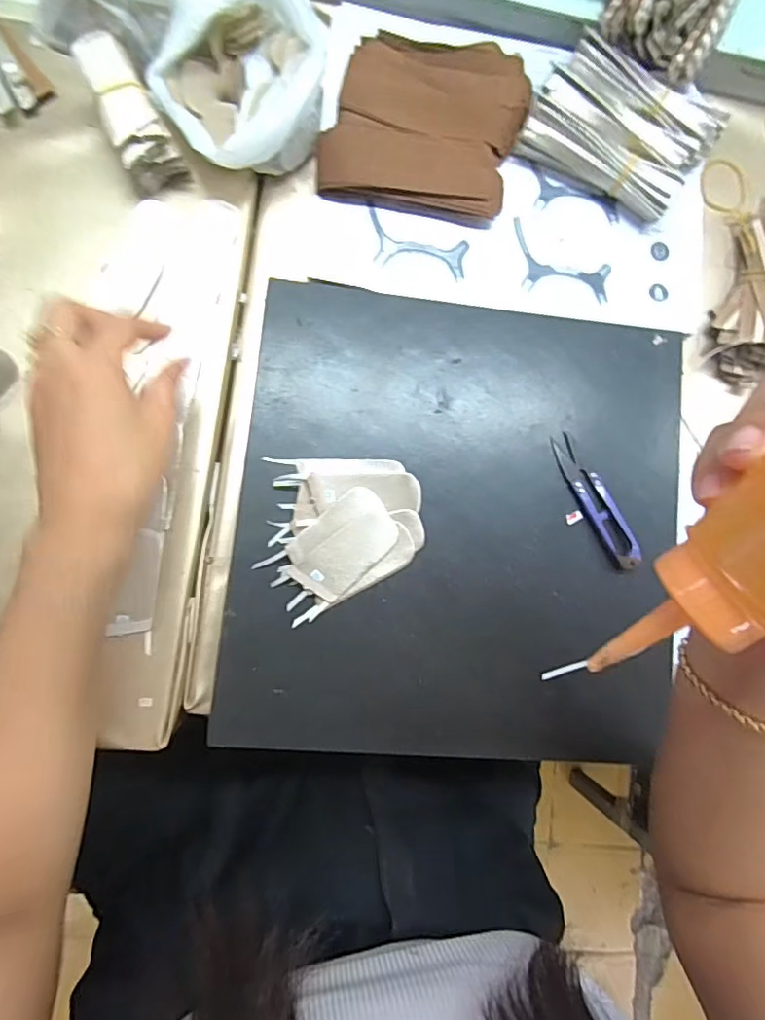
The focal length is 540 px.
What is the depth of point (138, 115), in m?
0.34
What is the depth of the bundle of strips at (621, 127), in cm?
40.9
